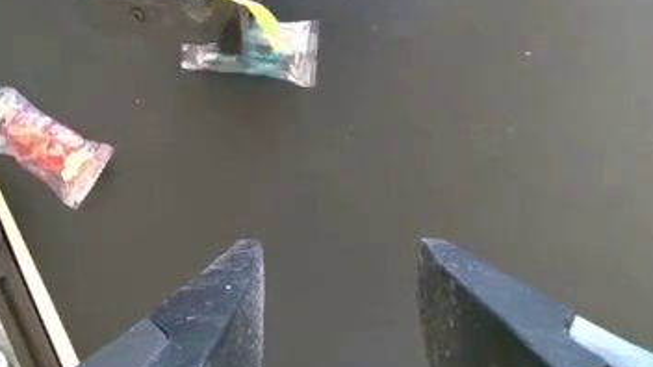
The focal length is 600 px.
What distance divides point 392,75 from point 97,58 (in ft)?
0.570

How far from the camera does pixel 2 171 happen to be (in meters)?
0.339

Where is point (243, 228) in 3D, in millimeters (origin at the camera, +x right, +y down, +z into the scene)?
(-48, 26, 343)

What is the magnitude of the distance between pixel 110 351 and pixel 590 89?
1.141 feet

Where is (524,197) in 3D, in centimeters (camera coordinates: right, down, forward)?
(11.2, 0.8, 35.0)

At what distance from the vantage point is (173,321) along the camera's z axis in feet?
0.233

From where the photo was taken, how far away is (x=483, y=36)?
0.354 m

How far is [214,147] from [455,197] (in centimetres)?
14.1

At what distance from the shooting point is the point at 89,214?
0.340 meters

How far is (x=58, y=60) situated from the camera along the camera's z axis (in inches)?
13.53

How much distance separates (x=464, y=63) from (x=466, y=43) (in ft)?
0.040

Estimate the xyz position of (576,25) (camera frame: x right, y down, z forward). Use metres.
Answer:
(0.146, -0.093, 0.357)

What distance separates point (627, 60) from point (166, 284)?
297 mm

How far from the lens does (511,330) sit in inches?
2.86

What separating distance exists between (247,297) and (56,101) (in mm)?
307

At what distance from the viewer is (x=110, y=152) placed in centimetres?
34.2

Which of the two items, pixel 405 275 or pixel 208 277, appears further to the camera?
pixel 405 275

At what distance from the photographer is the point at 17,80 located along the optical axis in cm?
34.2

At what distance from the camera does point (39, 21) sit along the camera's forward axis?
34.4 cm

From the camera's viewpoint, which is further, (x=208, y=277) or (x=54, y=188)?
(x=54, y=188)

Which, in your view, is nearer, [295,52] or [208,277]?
[208,277]
